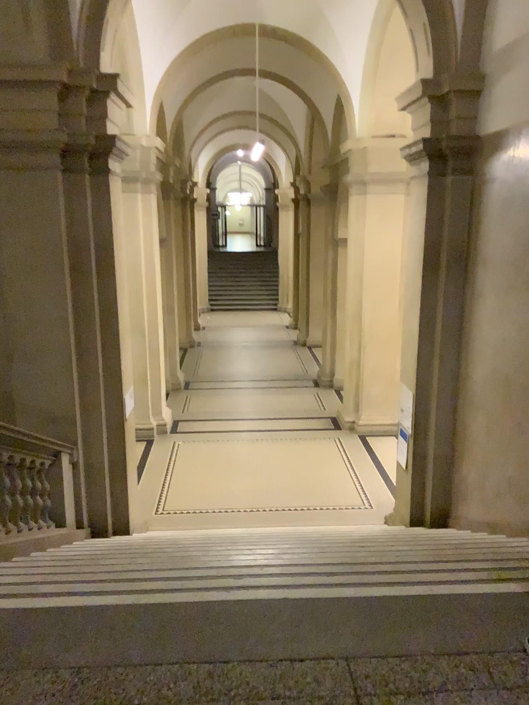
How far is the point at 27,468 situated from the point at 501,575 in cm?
325

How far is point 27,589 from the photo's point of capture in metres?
2.09

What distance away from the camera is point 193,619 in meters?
1.92

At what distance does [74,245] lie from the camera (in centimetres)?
497

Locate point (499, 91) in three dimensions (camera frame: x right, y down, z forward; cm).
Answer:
(183, -197, 453)

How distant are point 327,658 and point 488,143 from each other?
4290 millimetres

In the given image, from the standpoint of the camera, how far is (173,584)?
2098mm

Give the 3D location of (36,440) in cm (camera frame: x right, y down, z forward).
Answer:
(-165, 69, 422)

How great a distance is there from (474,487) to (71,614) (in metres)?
3.84

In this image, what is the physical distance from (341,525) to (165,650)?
342cm

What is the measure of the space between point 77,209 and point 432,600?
4209 millimetres

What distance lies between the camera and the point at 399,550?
9.86ft

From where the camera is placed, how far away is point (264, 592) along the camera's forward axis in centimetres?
206

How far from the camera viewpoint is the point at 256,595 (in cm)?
204

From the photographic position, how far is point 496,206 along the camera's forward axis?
15.3 ft

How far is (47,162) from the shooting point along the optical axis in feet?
15.9

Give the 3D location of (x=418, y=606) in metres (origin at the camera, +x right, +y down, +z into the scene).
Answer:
(0.53, 0.89, 1.98)
